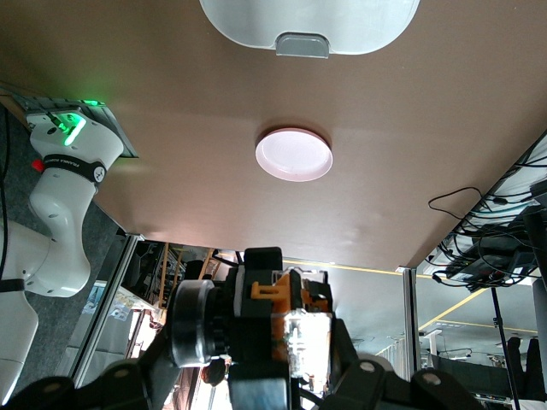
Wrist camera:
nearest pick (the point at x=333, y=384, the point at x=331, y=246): The point at x=333, y=384
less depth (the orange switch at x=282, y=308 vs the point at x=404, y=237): The orange switch at x=282, y=308
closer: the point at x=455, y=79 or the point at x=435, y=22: The point at x=435, y=22
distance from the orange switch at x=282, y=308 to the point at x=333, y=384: 0.035 meters
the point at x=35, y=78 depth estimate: 0.708 meters
